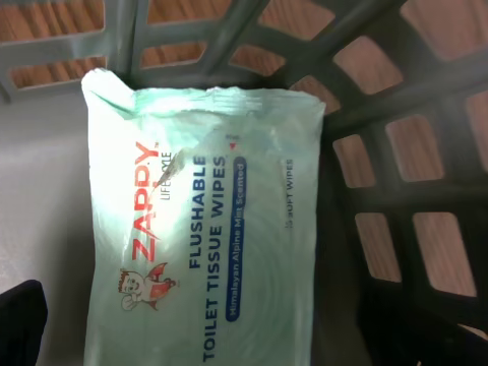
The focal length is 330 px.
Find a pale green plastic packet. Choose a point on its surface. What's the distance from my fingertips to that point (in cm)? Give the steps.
Where the fingertips would meet: pixel (196, 300), depth: about 9.5 cm
Pale green plastic packet: pixel (204, 154), depth: about 9.9 cm
Forward = object depth - fingertip depth = 9.9 - 9.5 = 0.4 cm
Right of the fingertips: about 0.2 cm
Down from the fingertips: about -4.2 cm
Distance = sqrt(forward^2 + right^2 + down^2) = sqrt(0.4^2 + 0.2^2 + (-4.2)^2) = 4.2 cm
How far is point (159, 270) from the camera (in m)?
0.096
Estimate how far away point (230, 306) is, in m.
0.101
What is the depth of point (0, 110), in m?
0.102
